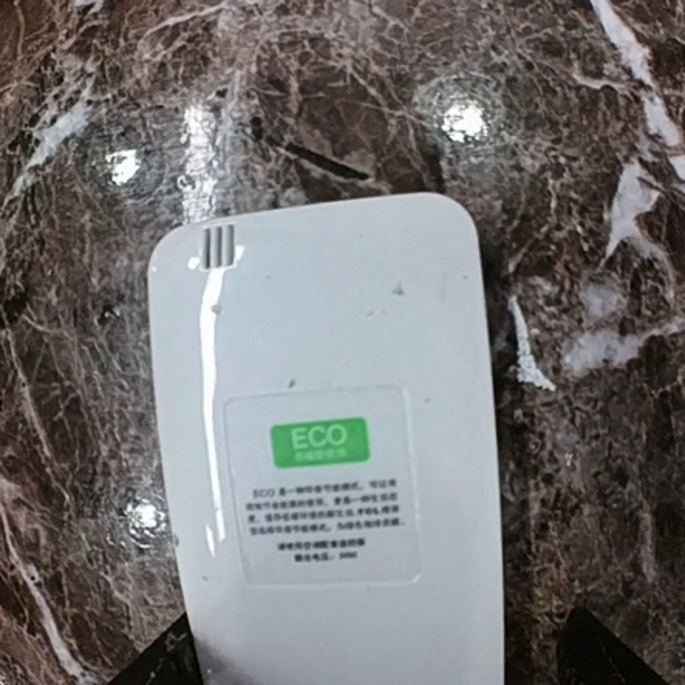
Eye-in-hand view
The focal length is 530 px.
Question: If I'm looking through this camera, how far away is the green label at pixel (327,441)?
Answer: The camera is 7.9 cm from the green label at pixel (327,441).

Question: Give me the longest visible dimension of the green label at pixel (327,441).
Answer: Looks like 1.5 cm.

